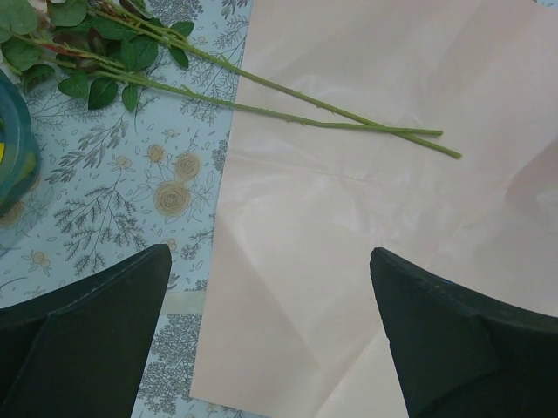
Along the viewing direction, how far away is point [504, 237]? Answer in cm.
40.9 centimetres
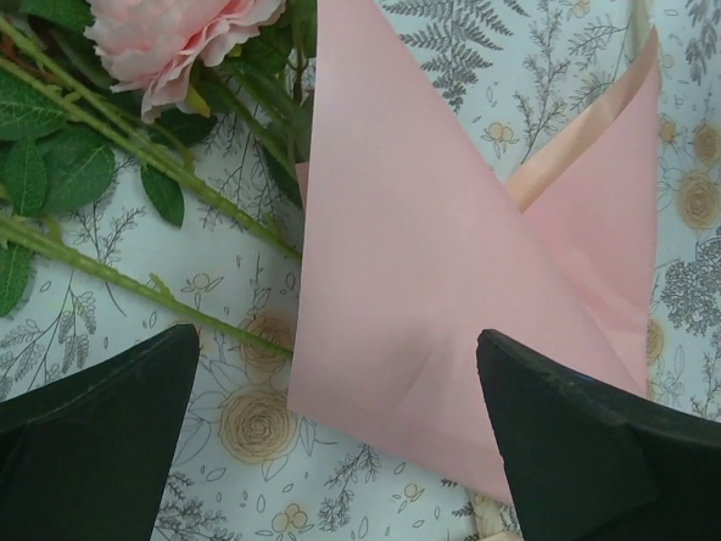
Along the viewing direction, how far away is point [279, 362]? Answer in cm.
24.1 centimetres
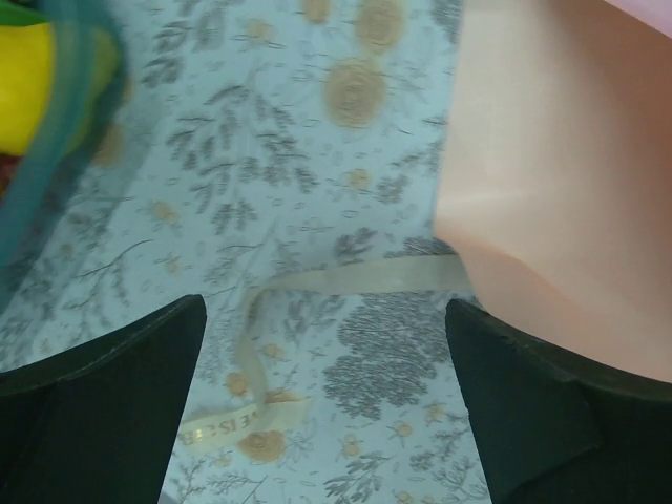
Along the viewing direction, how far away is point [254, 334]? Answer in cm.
31.4 centimetres
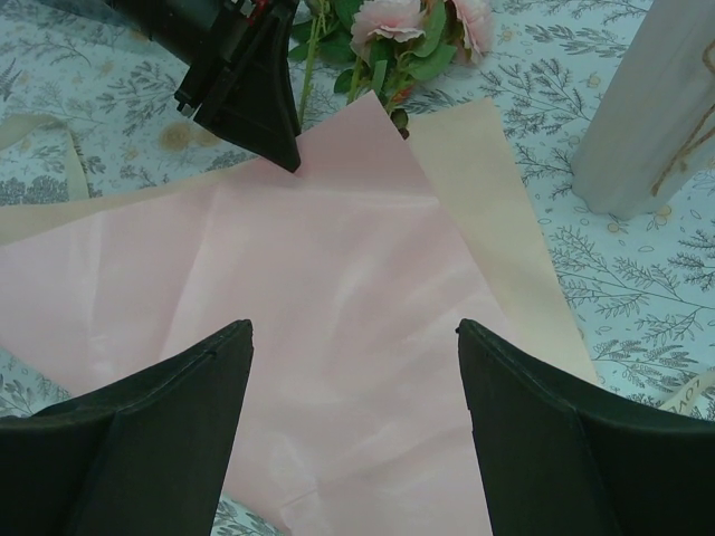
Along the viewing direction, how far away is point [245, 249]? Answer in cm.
39.5 centimetres
